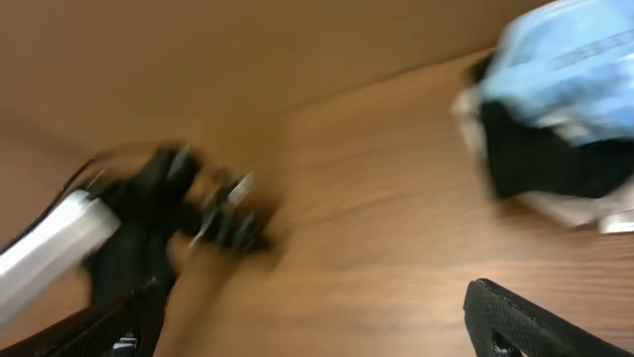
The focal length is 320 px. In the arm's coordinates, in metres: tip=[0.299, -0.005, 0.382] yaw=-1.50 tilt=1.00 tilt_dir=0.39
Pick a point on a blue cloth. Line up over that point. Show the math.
Blue cloth: at (560, 72)
Where the gripper would land: (448, 339)
Gap right in the picture: about 0.161 m
Gap up in the picture: about 0.228 m
Picture right, in the arm's axes = (cos(yaw), sin(yaw)) = (cos(-1.50), sin(-1.50)) = (0.071, -0.997)
Picture up, in the arm's axes = (-sin(yaw), cos(yaw)) = (0.997, 0.071)
Move = gap right * picture right + gap up * picture up = 0.161 * (0.071, -0.997) + 0.228 * (0.997, 0.071) = (0.239, -0.144) m
Goal = tip + move = (0.299, -0.005) + (0.239, -0.144) = (0.538, -0.149) m
Distance to move = sqrt(0.239^2 + (-0.144)^2) = 0.279 m
Lined up already (within 0.02 m)? 0.279 >= 0.02, so no
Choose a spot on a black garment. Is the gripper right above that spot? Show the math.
Black garment: at (536, 163)
Where the gripper would land: (448, 339)
Gap right in the picture: about 0.133 m
Gap up in the picture: about 0.172 m
Picture right, in the arm's axes = (cos(yaw), sin(yaw)) = (cos(-1.50), sin(-1.50)) = (0.071, -0.997)
Picture up, in the arm's axes = (-sin(yaw), cos(yaw)) = (0.997, 0.071)
Move = gap right * picture right + gap up * picture up = 0.133 * (0.071, -0.997) + 0.172 * (0.997, 0.071) = (0.181, -0.120) m
Goal = tip + move = (0.299, -0.005) + (0.181, -0.120) = (0.480, -0.125) m
Distance to move = sqrt(0.181^2 + (-0.120)^2) = 0.217 m
Lined up (within 0.02 m)? 0.217 >= 0.02, so no
